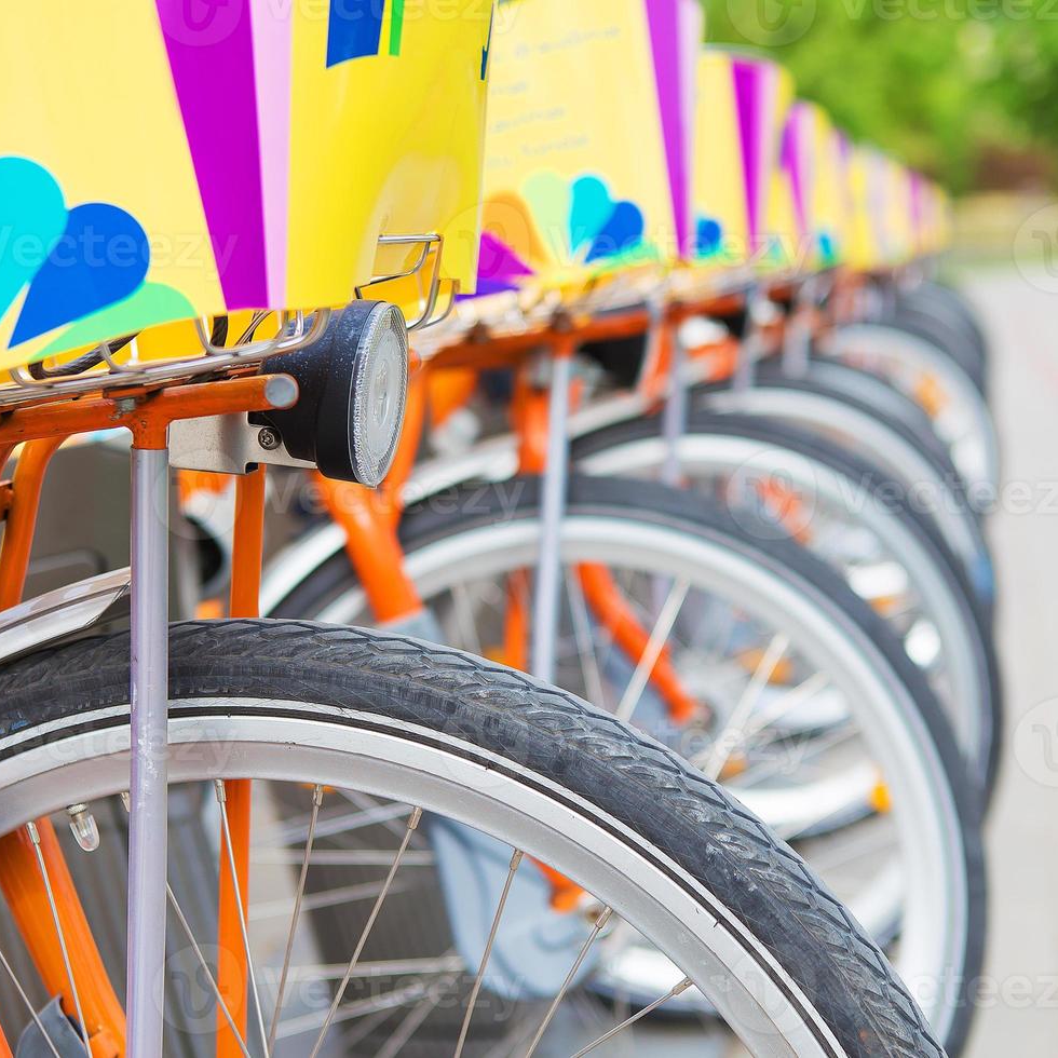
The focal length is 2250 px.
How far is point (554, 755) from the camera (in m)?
0.90
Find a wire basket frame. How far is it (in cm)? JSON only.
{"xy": [131, 367], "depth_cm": 84.2}
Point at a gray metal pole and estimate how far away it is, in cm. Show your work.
Position in the image: (552, 520)
Edge pixels: (542, 679), (568, 347)
Span in pixels = √((568 − 542)² + (679 − 347)²) = 333 px
Physical span ≈ 20.9 cm
Distance from the camera = focal length × physical span / span in pixels = 2250 × 20.9 / 333 = 141.2 cm
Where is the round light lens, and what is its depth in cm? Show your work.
Position in the image: (379, 395)
Edge pixels: (369, 487), (390, 304)
Span in pixels = √((390 − 369)² + (487 − 304)²) = 184 px
Physical span ≈ 7.3 cm
Distance from the camera = focal length × physical span / span in pixels = 2250 × 7.3 / 184 = 89.3 cm
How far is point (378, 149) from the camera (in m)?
0.83
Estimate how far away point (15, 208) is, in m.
0.79
